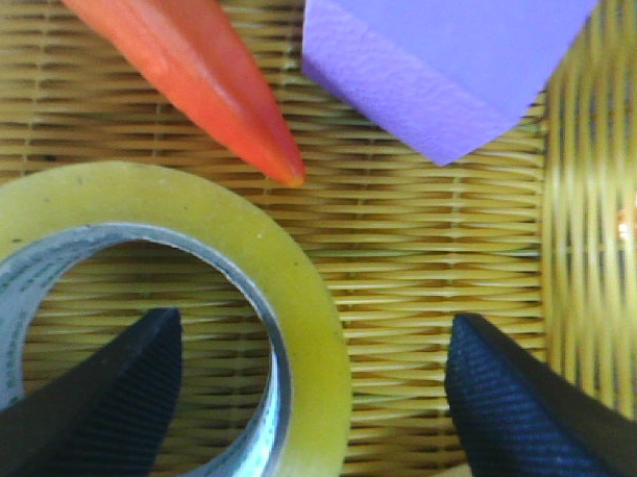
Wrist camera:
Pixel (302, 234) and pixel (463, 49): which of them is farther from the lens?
Pixel (302, 234).

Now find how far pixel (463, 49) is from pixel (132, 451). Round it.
11 centimeters.

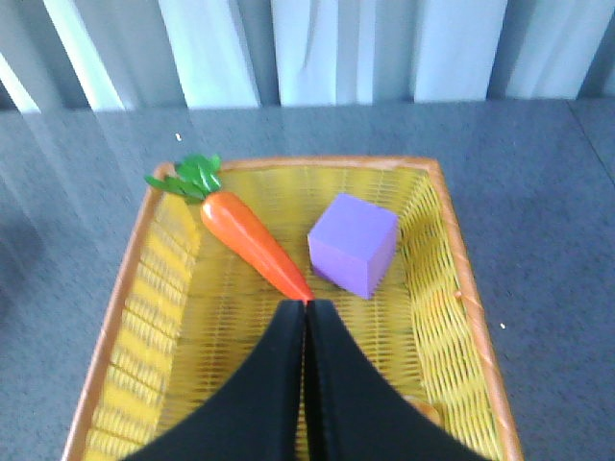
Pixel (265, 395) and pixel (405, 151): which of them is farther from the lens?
Pixel (405, 151).

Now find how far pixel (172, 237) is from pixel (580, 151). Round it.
49 centimeters.

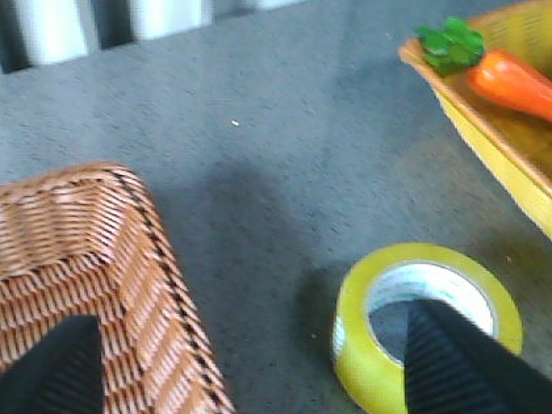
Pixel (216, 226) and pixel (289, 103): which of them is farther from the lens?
Pixel (289, 103).

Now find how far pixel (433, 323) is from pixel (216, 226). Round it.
40 centimeters.

